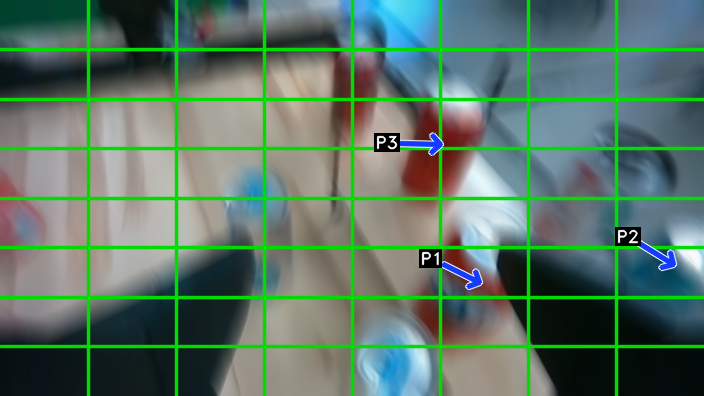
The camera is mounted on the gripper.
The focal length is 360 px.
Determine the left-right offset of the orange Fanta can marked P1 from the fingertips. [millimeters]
72 millimeters right
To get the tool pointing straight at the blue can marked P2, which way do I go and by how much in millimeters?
201 millimeters right; 68 millimeters down
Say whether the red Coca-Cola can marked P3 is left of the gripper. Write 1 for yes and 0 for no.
0
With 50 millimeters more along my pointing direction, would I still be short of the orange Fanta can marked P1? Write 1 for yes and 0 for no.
1
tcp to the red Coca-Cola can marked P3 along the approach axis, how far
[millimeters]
roughly 236 millimeters
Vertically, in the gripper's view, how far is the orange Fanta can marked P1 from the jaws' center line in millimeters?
76 millimeters down
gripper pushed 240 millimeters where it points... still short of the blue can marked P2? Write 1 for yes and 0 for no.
0
